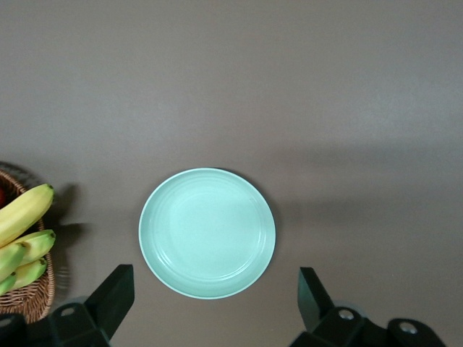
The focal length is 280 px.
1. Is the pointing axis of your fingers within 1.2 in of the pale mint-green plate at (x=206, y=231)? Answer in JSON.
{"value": false}
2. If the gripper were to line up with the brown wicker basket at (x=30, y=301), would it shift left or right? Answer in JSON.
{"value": "left"}
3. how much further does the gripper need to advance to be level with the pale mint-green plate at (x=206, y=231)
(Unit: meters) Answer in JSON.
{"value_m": 0.261}
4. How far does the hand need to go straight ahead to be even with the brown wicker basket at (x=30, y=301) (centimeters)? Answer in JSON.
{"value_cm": 26.5}
